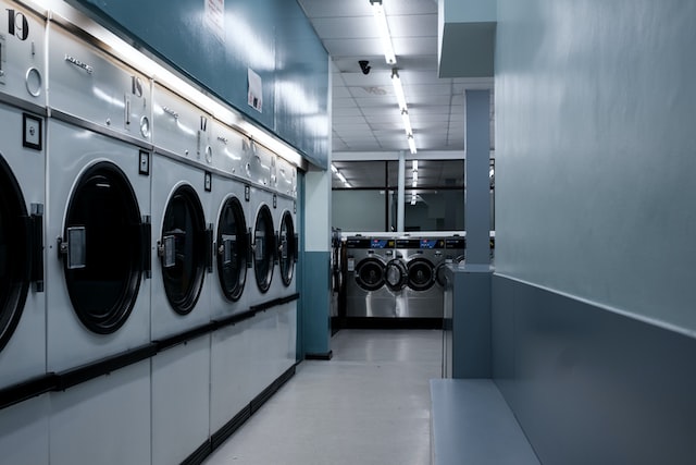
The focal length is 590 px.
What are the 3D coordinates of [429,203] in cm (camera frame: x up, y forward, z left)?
(90, 1819, -248)

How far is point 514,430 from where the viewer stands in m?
2.64

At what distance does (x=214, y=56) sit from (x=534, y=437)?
2.89m

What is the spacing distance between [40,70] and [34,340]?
104cm

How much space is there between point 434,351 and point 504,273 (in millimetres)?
5210

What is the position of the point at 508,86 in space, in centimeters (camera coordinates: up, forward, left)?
(78, 317, -85)

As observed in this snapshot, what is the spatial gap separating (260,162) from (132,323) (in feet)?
8.49

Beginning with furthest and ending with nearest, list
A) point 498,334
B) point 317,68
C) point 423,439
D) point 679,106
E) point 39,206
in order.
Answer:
point 317,68 > point 423,439 > point 498,334 > point 39,206 > point 679,106

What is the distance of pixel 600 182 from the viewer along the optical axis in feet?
4.86

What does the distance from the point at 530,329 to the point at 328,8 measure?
459 centimetres

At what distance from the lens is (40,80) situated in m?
2.31

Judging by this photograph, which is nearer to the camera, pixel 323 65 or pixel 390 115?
pixel 323 65

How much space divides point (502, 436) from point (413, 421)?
8.10 ft

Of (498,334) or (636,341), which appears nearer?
(636,341)

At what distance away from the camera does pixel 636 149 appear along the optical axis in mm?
1227

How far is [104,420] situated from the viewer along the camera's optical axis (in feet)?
9.04

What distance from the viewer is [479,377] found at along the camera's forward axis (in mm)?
3975

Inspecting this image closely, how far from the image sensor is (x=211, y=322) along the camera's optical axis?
159 inches

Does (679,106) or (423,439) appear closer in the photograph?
(679,106)

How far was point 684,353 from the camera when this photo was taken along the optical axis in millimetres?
923

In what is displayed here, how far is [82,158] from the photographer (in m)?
2.59

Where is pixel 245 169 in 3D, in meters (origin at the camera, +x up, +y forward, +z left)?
(0.52, 4.87, 0.84)

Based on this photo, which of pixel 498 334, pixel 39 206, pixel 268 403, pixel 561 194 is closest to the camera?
pixel 561 194
